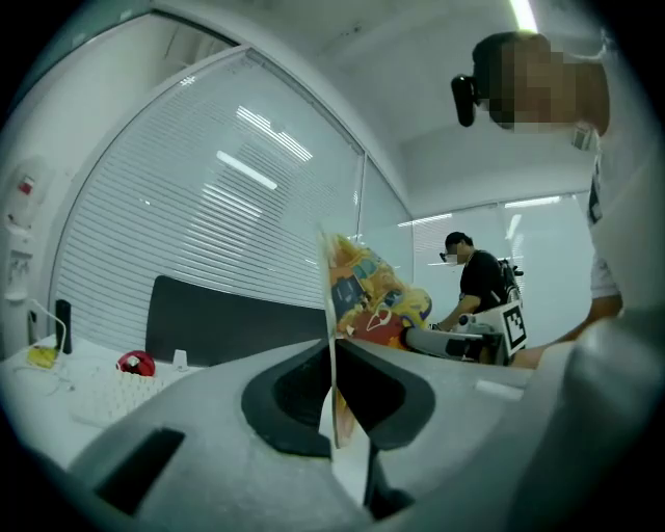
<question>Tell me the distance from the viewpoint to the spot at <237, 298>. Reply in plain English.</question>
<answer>Looking through the camera, the spot at <237, 298> is about 45.6 centimeters away.</answer>
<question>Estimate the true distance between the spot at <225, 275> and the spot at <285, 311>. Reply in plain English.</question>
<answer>Measured point to point, the spot at <225, 275> and the spot at <285, 311> are 25.0 centimeters apart.</answer>
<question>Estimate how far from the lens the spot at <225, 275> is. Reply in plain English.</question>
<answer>Seen from the camera, the spot at <225, 275> lies at a depth of 46.0 centimeters.</answer>
